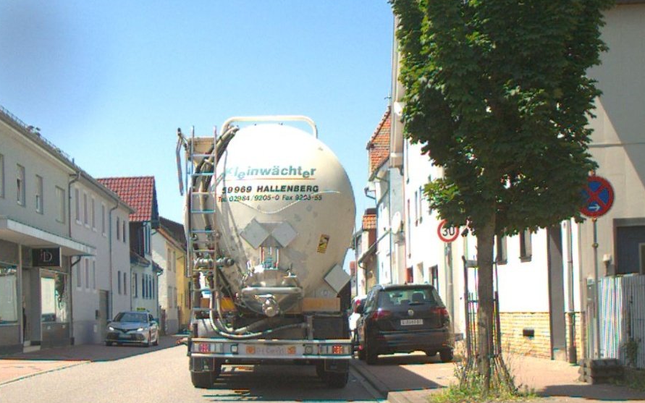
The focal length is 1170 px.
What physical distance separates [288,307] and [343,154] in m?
2.22

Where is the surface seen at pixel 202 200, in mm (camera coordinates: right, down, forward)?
(-1672, -12, 16233)

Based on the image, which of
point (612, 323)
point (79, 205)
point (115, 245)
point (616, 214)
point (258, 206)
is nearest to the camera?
point (258, 206)

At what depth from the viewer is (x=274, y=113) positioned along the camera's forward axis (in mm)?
16902

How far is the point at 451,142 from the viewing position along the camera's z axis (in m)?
15.3

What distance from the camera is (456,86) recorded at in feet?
46.7

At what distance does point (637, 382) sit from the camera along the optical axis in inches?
623

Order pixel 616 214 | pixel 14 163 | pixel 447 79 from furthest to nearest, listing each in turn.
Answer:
pixel 14 163
pixel 616 214
pixel 447 79

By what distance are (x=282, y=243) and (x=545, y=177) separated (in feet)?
12.0

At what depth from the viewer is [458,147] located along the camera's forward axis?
15629mm

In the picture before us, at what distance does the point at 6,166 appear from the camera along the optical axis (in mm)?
35593

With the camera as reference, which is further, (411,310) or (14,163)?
(14,163)

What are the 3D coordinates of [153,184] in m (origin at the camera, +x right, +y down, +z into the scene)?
(-10.84, -1.09, 74.64)

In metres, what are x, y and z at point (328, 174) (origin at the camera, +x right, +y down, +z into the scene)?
(0.08, -0.35, 16.38)

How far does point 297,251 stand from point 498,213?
8.94 ft

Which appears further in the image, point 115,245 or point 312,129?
point 115,245

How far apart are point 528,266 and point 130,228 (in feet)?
163

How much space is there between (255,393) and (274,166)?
345 centimetres

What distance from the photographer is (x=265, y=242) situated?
1596cm

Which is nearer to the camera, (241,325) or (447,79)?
(447,79)

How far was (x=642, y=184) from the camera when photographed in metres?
21.5

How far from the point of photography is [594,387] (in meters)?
15.9

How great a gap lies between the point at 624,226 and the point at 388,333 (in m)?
5.29
